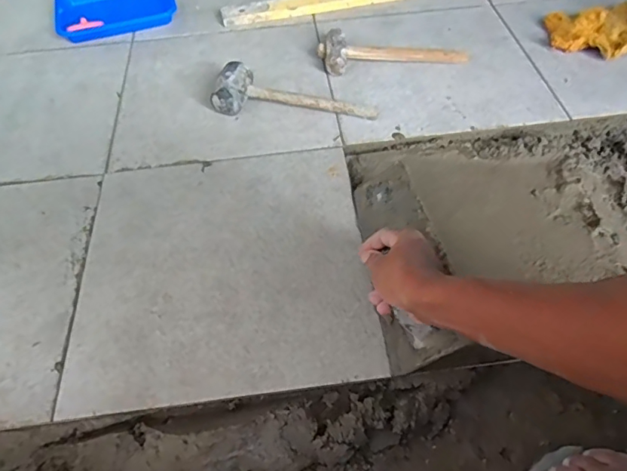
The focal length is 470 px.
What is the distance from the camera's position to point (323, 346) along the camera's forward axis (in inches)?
22.75

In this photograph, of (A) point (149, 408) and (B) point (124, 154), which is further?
(B) point (124, 154)

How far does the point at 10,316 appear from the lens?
0.627 meters

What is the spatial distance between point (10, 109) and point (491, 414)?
38.90 inches

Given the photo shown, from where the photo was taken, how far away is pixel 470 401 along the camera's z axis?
0.579 metres

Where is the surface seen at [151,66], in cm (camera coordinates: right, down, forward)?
(-33.1, -34.6, 95.9)

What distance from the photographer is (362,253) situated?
0.575 m

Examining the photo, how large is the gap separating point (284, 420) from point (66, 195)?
509 millimetres

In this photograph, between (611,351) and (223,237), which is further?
(223,237)

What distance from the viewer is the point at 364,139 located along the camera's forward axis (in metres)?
0.804

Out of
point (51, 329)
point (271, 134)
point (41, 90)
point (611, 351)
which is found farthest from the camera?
point (41, 90)

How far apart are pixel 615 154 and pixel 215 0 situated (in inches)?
35.97

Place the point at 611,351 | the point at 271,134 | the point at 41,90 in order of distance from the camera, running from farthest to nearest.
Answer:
the point at 41,90
the point at 271,134
the point at 611,351

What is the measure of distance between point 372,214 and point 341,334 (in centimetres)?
18.6

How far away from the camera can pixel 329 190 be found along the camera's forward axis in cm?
73.4

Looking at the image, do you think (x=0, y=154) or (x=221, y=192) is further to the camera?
(x=0, y=154)

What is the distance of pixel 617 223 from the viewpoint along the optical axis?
67.7 cm

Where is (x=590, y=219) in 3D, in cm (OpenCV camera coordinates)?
(39.1, -2.3, 66.1)

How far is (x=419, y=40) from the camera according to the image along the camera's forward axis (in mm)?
993

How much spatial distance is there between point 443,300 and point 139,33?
943mm

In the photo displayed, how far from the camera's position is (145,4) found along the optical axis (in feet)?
3.574

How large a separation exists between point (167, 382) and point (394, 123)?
55.8cm

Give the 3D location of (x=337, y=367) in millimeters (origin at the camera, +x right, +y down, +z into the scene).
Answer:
(28, 158, 562)
